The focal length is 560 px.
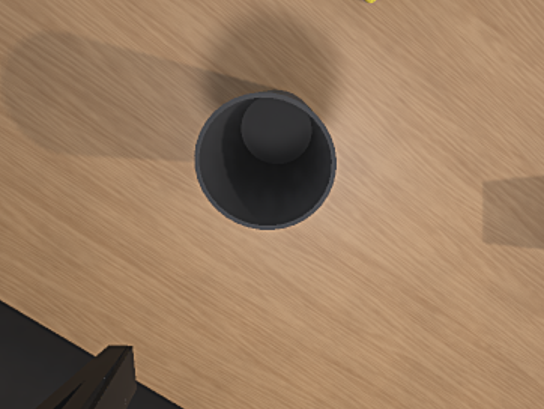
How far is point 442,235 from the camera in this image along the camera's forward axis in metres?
0.472

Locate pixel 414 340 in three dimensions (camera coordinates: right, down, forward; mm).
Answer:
(133, 127, 509)

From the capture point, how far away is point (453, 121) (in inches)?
17.28

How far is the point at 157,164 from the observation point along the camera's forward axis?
470 mm

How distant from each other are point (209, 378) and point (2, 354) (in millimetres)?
186

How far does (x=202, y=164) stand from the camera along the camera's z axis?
36.1 centimetres

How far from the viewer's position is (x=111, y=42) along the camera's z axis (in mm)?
441

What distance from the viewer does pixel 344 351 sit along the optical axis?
518 mm

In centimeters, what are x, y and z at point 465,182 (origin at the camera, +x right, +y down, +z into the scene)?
(16.2, -1.8, 45.5)

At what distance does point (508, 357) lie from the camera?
1.665ft

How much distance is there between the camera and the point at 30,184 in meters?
0.485

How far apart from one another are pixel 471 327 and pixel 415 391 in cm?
8.6

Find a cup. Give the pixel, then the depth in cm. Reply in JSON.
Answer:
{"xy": [265, 160], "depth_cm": 45.8}
